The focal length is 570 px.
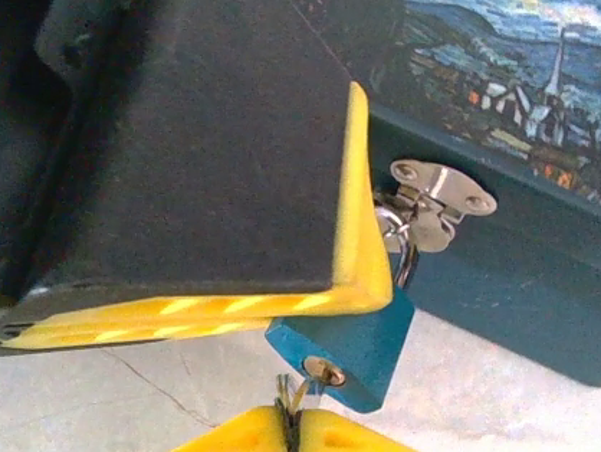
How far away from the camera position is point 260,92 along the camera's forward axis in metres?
0.07

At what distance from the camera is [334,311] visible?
0.294ft

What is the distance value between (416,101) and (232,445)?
0.230 ft

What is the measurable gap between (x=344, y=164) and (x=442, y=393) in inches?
4.19

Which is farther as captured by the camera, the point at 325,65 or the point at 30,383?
the point at 30,383

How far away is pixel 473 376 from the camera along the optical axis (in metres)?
0.17

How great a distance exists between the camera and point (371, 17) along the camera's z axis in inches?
4.59

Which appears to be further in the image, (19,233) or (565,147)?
(565,147)

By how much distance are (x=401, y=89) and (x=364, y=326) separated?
46 mm

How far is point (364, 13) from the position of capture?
117 mm

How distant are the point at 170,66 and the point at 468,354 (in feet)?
0.45

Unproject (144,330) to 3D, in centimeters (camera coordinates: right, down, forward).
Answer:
(-2.2, 1.5, 7.9)

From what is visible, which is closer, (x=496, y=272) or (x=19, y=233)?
(x=19, y=233)

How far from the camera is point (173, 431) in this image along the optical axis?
0.478 feet

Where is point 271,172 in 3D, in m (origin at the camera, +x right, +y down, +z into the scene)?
(-0.004, -0.006, 0.068)

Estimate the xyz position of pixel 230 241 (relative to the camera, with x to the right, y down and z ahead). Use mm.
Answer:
(-8, 2, 61)

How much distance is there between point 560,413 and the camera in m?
0.17

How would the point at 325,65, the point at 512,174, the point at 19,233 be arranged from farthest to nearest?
1. the point at 512,174
2. the point at 325,65
3. the point at 19,233

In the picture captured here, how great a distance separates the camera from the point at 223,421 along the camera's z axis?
0.488 feet

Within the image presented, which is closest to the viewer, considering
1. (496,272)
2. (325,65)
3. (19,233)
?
(19,233)

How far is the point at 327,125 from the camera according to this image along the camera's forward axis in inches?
3.07

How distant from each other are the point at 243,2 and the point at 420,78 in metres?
0.05
